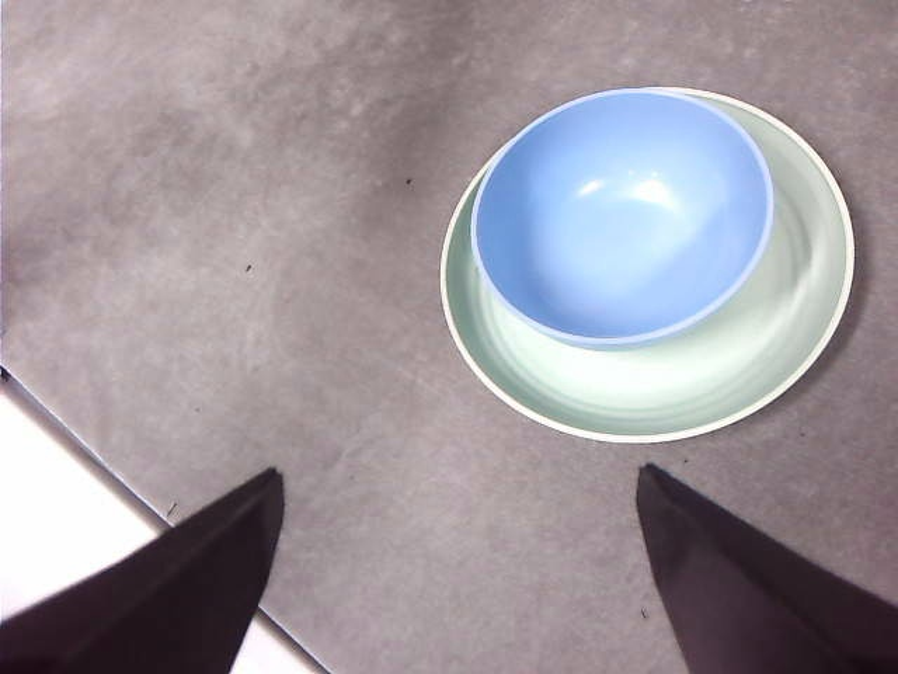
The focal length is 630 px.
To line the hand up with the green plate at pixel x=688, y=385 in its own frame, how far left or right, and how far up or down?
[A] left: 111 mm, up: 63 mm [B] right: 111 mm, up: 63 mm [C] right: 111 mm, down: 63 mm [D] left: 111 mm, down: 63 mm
C
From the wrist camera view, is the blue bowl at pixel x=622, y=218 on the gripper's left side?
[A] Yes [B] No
B
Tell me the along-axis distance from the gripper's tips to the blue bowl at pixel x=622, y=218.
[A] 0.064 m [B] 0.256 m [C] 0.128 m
B
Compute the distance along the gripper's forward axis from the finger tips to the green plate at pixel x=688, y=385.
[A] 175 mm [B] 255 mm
A
